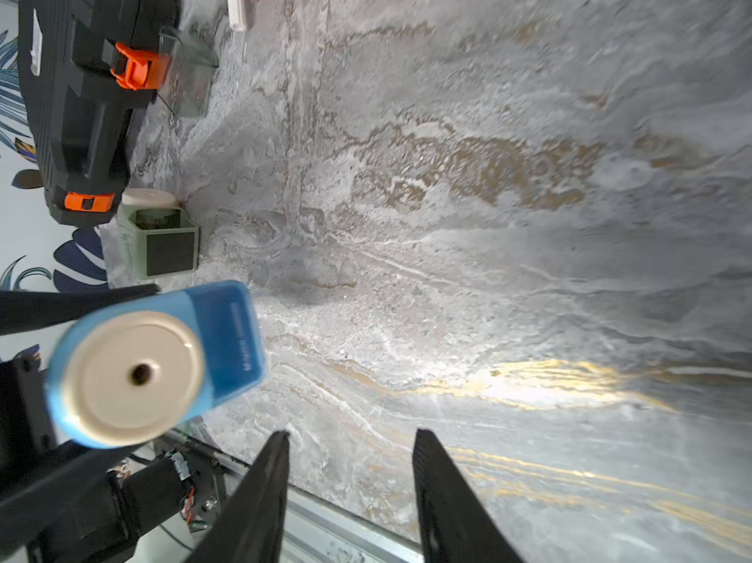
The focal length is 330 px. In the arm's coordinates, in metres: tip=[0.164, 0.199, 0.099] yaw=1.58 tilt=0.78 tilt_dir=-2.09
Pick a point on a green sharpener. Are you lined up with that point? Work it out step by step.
Green sharpener: at (157, 240)
Spot straight below the gripper: (477, 356)
Gap right in the picture: about -0.284 m
Gap up in the picture: about 0.046 m
Picture right, in the arm's axes = (cos(yaw), sin(yaw)) = (cos(1.58), sin(1.58)) = (-0.009, 1.000)
Picture up, in the arm's axes = (-sin(yaw), cos(yaw)) = (-1.000, -0.009)
Move = gap right * picture right + gap up * picture up = -0.284 * (-0.009, 1.000) + 0.046 * (-1.000, -0.009) = (-0.043, -0.284) m
New position = tip + move = (0.164, 0.199) + (-0.043, -0.284) = (0.121, -0.085) m
Distance to move = sqrt((-0.043)^2 + (-0.284)^2) = 0.287 m
Lined up (within 0.02 m)? 0.287 >= 0.02, so no
